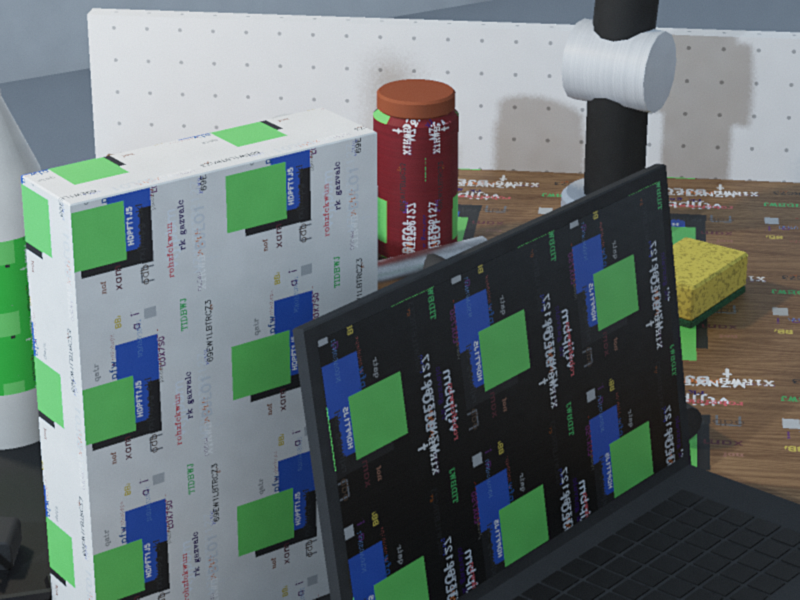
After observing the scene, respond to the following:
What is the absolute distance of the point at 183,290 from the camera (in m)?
1.15

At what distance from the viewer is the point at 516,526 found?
1.28 m

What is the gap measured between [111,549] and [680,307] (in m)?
0.61

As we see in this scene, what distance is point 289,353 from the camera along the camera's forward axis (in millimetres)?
1208

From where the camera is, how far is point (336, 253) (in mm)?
1205

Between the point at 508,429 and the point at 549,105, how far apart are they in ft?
2.36

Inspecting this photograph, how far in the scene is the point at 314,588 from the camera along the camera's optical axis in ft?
4.20

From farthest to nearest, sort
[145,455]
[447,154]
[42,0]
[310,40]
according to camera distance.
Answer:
1. [42,0]
2. [310,40]
3. [447,154]
4. [145,455]

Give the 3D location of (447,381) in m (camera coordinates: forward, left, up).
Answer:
(1.217, -0.027, -0.046)

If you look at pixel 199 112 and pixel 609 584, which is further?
pixel 199 112

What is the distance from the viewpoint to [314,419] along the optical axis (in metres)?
1.14

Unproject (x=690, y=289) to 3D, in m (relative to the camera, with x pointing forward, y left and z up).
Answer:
(1.630, -0.220, 0.008)

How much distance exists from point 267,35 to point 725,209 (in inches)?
17.23

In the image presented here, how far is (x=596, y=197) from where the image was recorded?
130.4 centimetres

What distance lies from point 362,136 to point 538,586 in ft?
0.95

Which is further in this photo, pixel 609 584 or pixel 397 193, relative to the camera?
pixel 397 193

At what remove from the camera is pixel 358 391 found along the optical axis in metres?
1.16
